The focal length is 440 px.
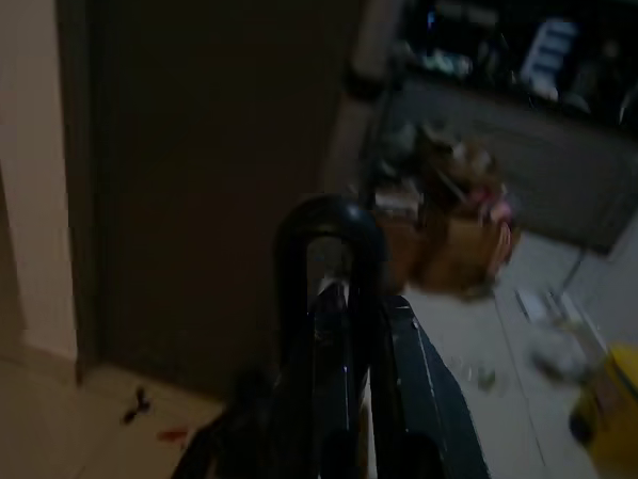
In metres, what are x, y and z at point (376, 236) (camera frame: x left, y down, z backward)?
(-0.012, -0.001, -0.091)

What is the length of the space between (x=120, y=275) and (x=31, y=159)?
0.29 metres

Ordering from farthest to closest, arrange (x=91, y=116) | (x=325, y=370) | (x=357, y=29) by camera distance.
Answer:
(x=91, y=116)
(x=357, y=29)
(x=325, y=370)

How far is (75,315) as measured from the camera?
3.196 feet

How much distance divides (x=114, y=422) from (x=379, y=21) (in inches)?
39.98

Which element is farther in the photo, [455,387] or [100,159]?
[100,159]

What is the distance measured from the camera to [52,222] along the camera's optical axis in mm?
875

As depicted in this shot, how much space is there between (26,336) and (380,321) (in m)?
1.20

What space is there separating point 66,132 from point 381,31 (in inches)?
23.10

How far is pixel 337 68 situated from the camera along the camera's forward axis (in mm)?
704

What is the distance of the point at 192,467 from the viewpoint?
96.3 cm

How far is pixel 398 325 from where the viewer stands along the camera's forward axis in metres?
0.09

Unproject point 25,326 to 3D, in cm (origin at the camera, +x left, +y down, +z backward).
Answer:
(68.5, 20.4, -102.5)

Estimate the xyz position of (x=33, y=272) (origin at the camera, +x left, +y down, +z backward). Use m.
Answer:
(0.610, 0.071, -0.941)

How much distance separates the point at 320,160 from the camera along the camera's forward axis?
769mm

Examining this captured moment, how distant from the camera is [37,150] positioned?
814mm

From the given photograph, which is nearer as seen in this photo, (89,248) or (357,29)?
(357,29)

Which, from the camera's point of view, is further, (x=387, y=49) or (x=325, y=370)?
(x=387, y=49)

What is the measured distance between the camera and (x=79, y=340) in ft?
3.35

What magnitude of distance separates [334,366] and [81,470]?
42.71 inches

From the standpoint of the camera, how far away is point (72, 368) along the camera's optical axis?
1041 mm

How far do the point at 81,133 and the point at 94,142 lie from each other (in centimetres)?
2.8

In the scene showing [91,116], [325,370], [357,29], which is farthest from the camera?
[91,116]
